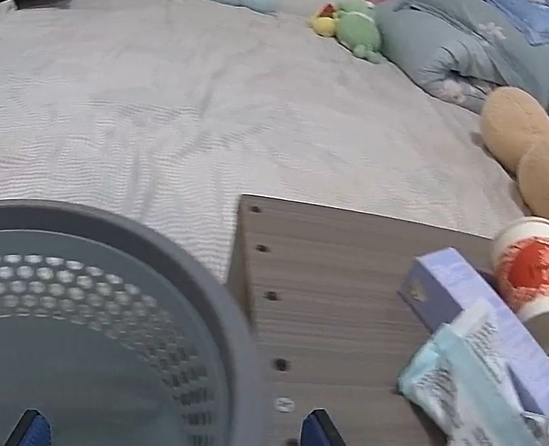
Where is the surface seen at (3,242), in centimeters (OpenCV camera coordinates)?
(-16.7, 0.6, 24.6)

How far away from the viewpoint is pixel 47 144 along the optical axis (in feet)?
1.698

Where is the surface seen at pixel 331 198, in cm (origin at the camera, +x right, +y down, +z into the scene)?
(7.2, -3.2, 56.5)

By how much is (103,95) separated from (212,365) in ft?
1.916

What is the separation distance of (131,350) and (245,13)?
1385 mm

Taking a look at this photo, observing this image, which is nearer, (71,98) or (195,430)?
(195,430)

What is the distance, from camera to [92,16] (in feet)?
3.634

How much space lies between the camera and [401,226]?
1.188ft

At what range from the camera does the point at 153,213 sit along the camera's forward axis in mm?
451

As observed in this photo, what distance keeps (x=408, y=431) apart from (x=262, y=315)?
0.103 metres

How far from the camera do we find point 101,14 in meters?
1.134

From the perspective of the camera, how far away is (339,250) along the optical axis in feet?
1.029

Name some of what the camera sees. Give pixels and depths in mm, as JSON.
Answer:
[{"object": "wood-grain table", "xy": [347, 344], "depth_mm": 248}]

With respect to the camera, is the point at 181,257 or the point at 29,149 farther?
the point at 29,149

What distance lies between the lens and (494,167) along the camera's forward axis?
2.839 ft

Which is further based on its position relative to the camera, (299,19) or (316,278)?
(299,19)

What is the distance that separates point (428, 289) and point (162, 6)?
1.332 m

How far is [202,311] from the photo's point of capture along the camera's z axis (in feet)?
0.696
